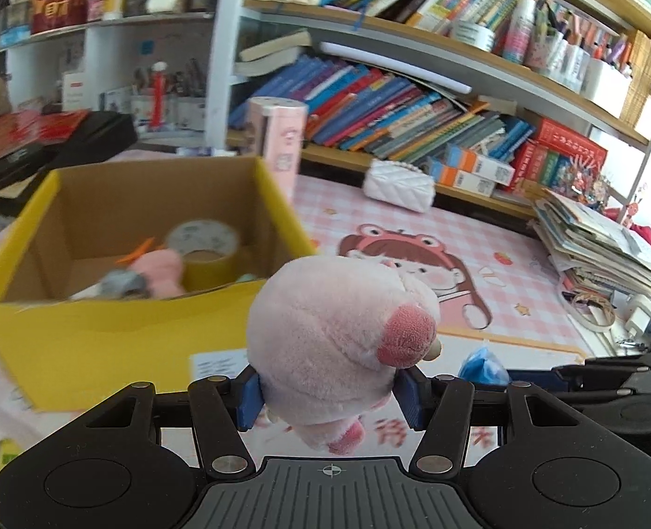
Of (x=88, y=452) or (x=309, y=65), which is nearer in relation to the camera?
(x=88, y=452)

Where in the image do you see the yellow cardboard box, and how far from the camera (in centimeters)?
(98, 344), 17.7 centimeters

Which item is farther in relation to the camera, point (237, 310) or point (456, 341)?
point (456, 341)

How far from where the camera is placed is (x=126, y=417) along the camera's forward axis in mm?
79

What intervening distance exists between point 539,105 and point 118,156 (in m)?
1.005

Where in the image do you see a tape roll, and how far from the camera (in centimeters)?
[204,245], 37.7 centimeters

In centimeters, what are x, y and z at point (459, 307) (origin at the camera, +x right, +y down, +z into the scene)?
(16.4, 5.2, 40.3)

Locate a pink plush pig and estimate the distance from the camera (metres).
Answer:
(332,344), 0.104 metres

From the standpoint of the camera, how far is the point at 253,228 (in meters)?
0.390

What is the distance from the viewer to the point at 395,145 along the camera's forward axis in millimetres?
693

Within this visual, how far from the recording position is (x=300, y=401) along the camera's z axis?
11.1 centimetres

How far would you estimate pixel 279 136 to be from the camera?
0.436 m

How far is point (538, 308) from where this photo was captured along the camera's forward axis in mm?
437

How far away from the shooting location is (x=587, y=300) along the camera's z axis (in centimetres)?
46.9

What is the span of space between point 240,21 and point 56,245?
0.508 m

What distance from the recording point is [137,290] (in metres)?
0.234

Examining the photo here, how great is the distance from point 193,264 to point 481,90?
29.10 inches

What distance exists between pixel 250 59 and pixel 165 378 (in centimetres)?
60.7

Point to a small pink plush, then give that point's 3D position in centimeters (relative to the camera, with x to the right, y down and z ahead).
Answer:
(162, 273), at (-14.3, 0.7, 28.2)

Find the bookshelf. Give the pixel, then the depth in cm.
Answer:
[426,114], 64.7 cm

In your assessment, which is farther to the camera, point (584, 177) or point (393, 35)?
point (584, 177)

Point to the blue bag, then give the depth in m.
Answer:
(482, 367), 0.197 m

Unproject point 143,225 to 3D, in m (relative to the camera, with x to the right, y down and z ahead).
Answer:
(-0.205, -0.045, 0.354)
